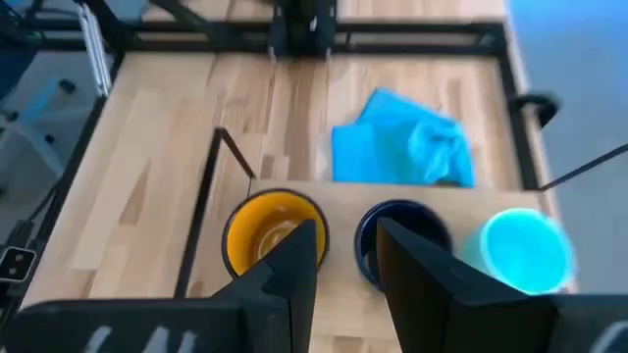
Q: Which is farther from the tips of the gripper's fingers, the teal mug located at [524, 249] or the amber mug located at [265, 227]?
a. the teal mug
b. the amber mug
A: a
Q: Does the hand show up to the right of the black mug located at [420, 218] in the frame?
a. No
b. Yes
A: a
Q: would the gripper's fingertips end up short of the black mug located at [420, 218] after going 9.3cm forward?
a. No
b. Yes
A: b
